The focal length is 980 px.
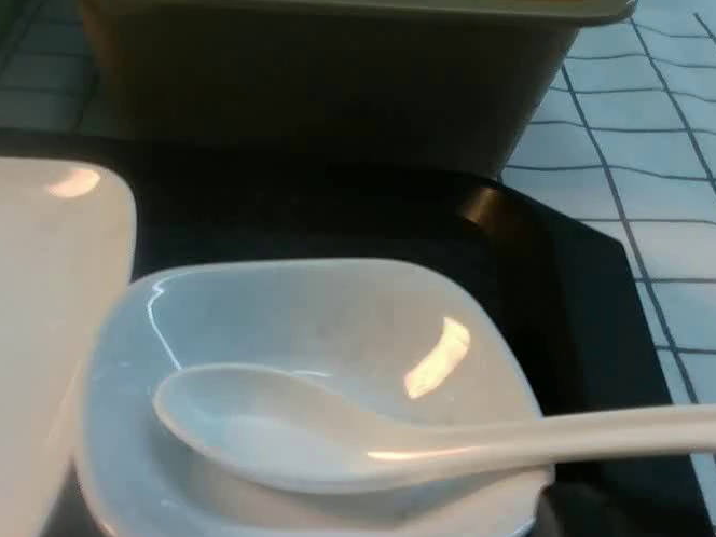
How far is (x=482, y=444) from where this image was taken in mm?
279

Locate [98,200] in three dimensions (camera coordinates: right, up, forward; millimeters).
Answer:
(-95, 25, 354)

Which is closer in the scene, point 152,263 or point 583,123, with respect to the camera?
point 152,263

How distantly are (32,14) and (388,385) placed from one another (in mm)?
335

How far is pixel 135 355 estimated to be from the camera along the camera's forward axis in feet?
0.993

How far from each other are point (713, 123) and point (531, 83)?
6.35 inches

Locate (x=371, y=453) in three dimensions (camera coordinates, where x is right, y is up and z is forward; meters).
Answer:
(0.004, -0.055, 0.291)

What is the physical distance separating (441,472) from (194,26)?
192mm

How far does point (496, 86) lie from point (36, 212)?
0.606 ft

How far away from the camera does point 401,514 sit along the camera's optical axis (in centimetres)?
28.0

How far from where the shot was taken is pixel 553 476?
273mm

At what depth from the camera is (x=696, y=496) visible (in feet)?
0.879

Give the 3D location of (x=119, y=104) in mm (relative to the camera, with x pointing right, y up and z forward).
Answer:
(-99, 68, 403)

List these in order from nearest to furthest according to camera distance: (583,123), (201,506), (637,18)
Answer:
1. (201,506)
2. (583,123)
3. (637,18)

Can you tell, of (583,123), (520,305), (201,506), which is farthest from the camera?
(583,123)

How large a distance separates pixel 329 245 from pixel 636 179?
6.44 inches

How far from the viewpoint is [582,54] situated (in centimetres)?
56.5

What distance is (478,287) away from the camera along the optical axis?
37.0cm

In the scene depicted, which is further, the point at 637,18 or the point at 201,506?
the point at 637,18

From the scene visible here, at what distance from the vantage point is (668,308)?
385mm

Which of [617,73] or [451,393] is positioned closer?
[451,393]

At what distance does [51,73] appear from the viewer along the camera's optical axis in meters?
0.487

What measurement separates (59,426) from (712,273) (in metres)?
0.267
